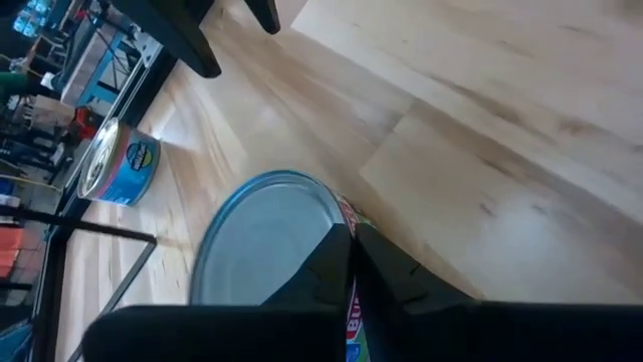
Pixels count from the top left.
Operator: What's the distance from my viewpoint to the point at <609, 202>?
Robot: Roughly 76 mm.
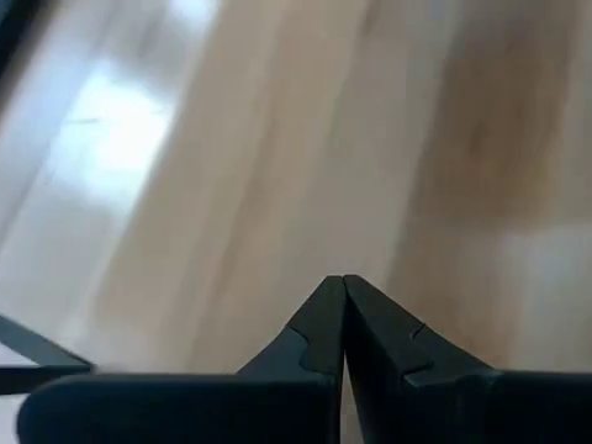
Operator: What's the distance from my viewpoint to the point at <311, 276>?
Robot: Roughly 157 mm.
